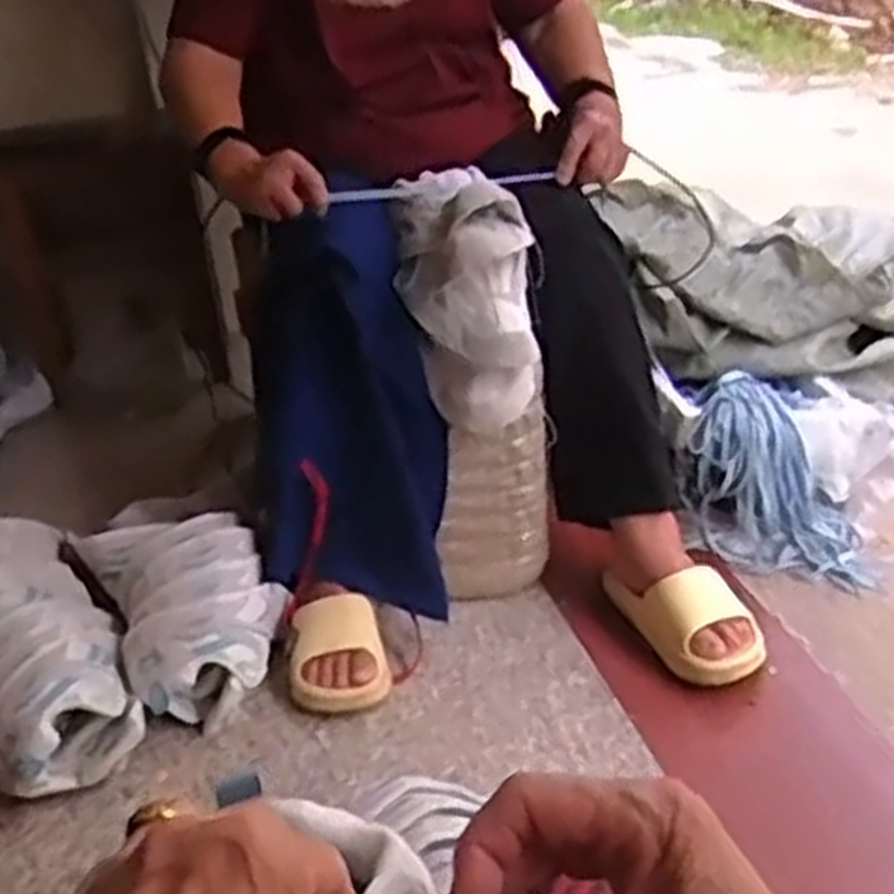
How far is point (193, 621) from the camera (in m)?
1.250
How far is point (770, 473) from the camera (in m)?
1.353
